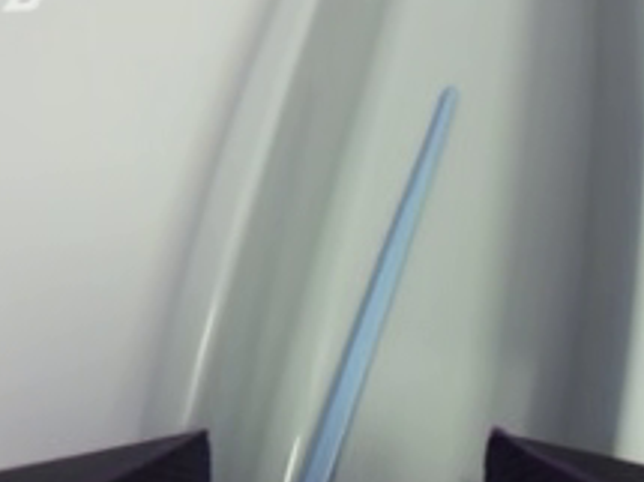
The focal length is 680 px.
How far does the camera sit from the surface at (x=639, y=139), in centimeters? 12.8 centimeters.
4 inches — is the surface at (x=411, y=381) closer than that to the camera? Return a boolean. False
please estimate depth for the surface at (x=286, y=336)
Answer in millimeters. 156 millimeters.
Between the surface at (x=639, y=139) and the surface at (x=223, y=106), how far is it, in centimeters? 12.3 centimeters.
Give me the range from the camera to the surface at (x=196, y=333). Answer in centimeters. 12.2 centimeters.
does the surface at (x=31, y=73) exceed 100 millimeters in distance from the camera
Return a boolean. True
